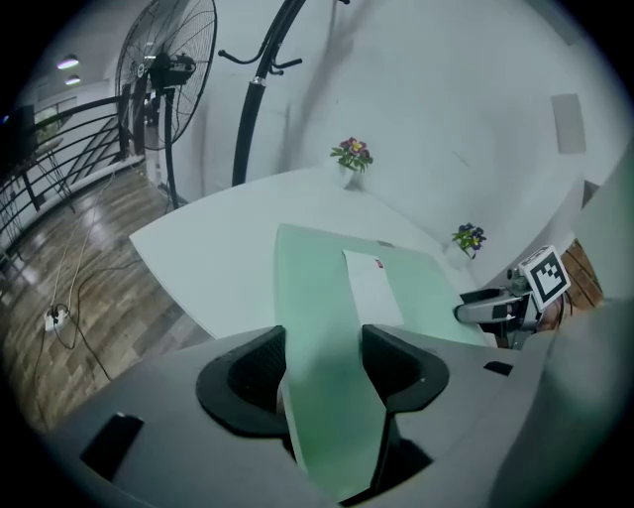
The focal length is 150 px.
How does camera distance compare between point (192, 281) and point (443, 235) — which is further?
point (443, 235)

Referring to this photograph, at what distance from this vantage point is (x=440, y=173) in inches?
16.37

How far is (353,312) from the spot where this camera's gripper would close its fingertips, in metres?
0.018

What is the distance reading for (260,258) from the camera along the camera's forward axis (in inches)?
6.99

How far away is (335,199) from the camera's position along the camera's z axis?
15.10 inches

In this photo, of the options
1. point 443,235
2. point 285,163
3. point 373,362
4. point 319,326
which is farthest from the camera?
point 285,163

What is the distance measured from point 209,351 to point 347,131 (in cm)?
64.5

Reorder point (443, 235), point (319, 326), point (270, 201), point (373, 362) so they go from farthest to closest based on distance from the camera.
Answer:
1. point (443, 235)
2. point (270, 201)
3. point (319, 326)
4. point (373, 362)

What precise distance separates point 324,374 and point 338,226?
25.7cm

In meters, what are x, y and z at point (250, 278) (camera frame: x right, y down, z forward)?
(-0.079, 0.028, 0.155)

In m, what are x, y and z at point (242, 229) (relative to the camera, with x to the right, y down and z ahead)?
(-0.112, -0.033, 0.195)

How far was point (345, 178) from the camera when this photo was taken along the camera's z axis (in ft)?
1.441

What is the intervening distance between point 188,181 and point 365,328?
1.445 m

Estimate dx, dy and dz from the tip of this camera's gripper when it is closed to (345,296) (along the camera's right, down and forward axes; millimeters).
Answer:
(11, -19, 6)

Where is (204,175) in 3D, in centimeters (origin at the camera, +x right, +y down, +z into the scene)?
(-77.7, -51.8, 78.1)

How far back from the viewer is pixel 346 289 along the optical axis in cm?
12.0

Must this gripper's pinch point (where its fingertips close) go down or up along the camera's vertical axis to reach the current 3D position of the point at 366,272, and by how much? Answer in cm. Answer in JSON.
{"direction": "up", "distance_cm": 3.5}

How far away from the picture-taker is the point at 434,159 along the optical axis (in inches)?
15.77

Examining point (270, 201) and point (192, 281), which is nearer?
point (192, 281)

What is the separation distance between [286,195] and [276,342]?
0.290 meters

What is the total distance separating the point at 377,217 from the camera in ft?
1.380

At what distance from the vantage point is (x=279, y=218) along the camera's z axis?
24.4 centimetres

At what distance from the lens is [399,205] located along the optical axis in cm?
53.6

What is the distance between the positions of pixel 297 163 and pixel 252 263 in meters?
0.570

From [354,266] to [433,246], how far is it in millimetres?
511

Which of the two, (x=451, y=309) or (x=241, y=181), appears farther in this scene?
(x=241, y=181)

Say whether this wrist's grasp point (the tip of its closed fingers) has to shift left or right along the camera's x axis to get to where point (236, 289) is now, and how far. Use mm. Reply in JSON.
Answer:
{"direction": "left", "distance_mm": 96}
